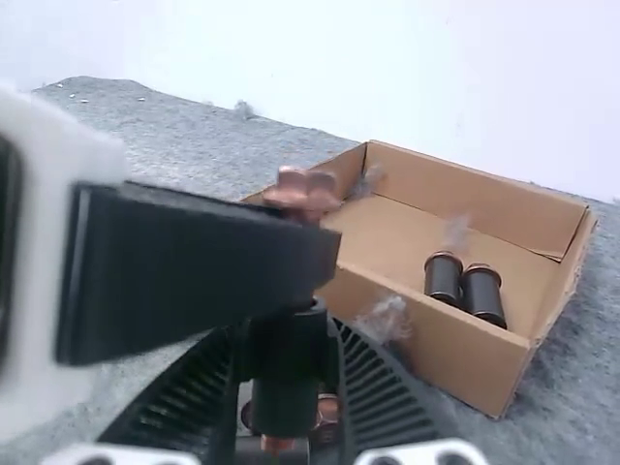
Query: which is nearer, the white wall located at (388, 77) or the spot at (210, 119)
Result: The white wall located at (388, 77)
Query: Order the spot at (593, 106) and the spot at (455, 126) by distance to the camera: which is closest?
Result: The spot at (593, 106)
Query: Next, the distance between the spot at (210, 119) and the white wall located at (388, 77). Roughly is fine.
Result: About 8in
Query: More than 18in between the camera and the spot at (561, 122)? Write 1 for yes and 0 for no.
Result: 0
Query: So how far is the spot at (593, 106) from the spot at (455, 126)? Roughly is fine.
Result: About 4in
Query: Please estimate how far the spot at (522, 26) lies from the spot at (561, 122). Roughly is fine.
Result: About 3in
